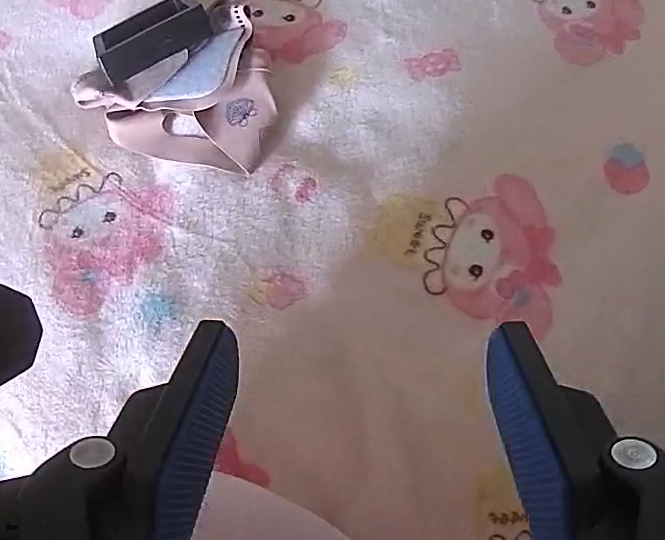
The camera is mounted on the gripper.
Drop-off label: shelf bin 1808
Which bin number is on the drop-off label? Bin 1808
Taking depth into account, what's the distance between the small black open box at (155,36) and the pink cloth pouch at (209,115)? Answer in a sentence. A straight line from the small black open box at (155,36) to the pink cloth pouch at (209,115) would be 0.058 m long.
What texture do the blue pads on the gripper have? They have fine parallel ridges.
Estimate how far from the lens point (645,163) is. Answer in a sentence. Relative to the camera, point (645,163) sits at a depth of 0.313 m.
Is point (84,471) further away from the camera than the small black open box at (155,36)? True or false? False.
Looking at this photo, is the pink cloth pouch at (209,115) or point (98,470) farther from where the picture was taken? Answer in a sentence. From the camera's viewpoint, the farther of the pink cloth pouch at (209,115) and point (98,470) is the pink cloth pouch at (209,115).
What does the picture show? A gripper's two jaws are over a fuzzy cloth printed with pink cartoon characters, with a small black open box resting on a pink item at the upper left.
